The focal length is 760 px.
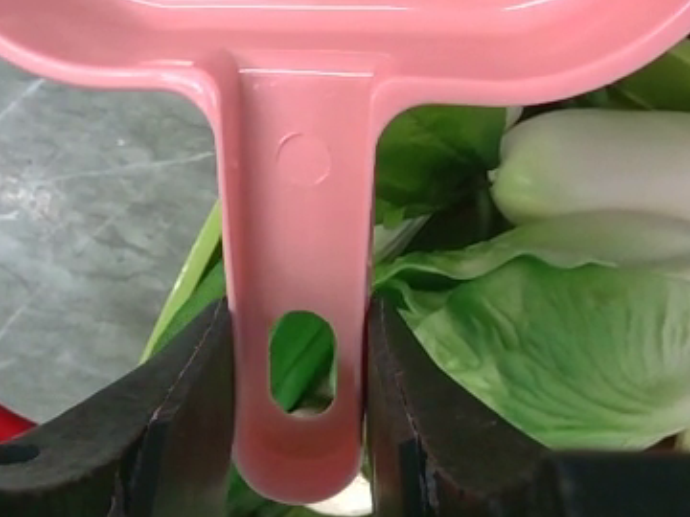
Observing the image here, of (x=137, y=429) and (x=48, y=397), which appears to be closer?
(x=137, y=429)

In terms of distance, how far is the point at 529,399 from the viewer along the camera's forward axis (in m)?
0.246

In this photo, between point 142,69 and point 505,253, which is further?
point 505,253

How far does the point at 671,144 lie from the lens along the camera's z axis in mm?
320

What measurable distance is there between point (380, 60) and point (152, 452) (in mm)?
72

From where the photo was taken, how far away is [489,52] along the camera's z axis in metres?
0.124

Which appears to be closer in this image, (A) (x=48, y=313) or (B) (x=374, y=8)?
(B) (x=374, y=8)

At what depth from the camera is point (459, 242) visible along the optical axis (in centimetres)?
32.7

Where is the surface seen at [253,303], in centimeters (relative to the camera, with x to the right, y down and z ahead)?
(-1.6, 0.8, 13.6)

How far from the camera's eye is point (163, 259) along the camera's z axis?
395 millimetres

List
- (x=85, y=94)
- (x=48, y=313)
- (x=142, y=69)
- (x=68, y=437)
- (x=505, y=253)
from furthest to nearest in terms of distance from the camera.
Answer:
(x=48, y=313) → (x=85, y=94) → (x=505, y=253) → (x=142, y=69) → (x=68, y=437)

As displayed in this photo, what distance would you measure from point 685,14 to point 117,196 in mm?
323

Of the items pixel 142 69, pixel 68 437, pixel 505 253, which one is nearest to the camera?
pixel 68 437

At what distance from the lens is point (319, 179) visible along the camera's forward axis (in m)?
0.125

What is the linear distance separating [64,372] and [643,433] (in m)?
0.293

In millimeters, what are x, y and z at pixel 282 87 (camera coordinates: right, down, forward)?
(-10, -27, 119)

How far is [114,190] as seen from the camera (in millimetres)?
385

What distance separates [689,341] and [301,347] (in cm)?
17.3

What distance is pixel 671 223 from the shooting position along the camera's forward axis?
11.94 inches

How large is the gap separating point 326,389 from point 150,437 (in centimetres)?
6.7

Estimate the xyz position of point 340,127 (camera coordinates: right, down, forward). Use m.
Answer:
(-0.001, -0.021, 0.121)

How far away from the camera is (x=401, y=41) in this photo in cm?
12.9

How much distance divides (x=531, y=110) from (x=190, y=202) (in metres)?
0.176
